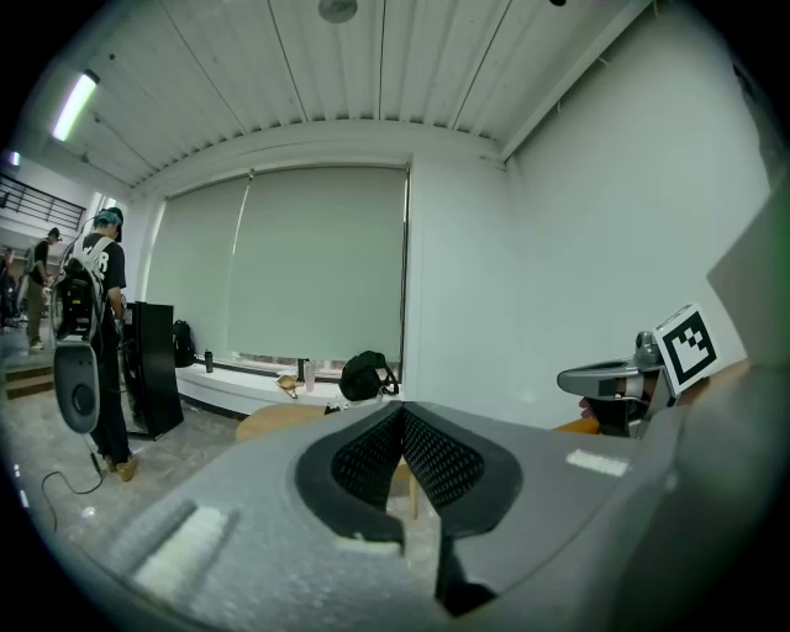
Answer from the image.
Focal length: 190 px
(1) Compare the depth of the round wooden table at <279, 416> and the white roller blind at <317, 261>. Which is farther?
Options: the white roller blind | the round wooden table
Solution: the white roller blind
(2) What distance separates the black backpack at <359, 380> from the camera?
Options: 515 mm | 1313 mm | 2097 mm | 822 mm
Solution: 1313 mm
